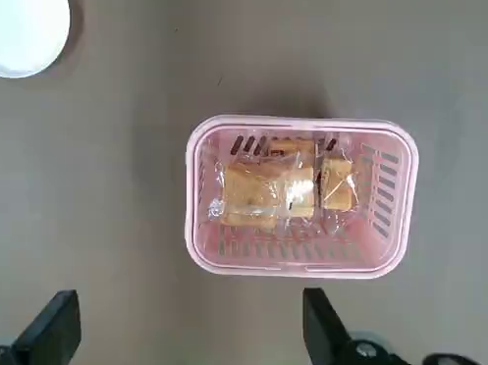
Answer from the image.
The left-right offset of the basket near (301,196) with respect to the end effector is 0.121 m right.
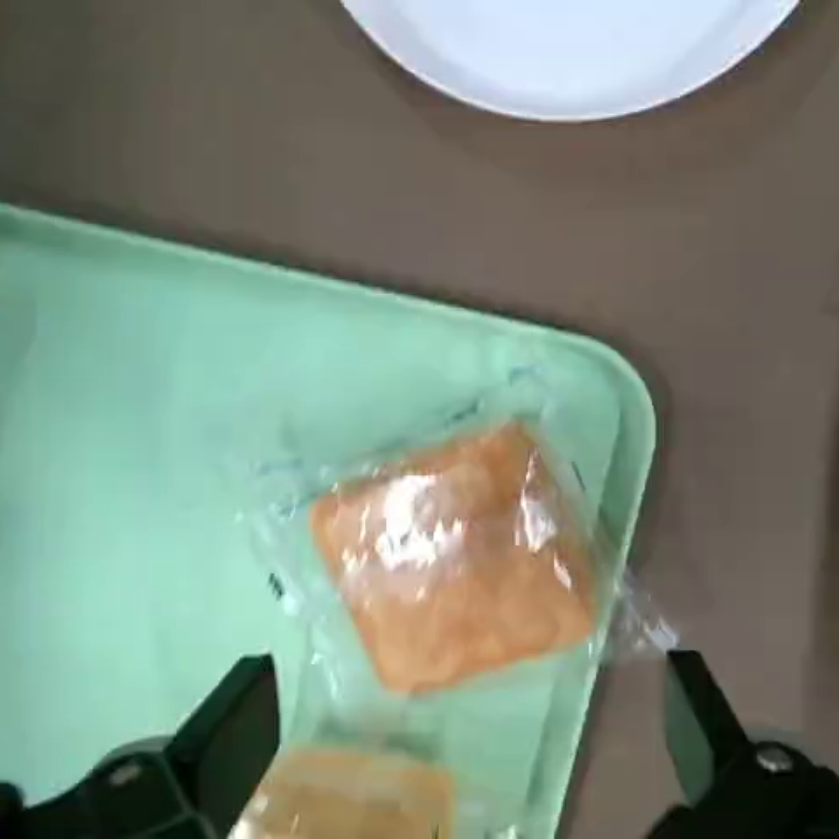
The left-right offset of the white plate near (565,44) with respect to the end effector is 0.026 m right.
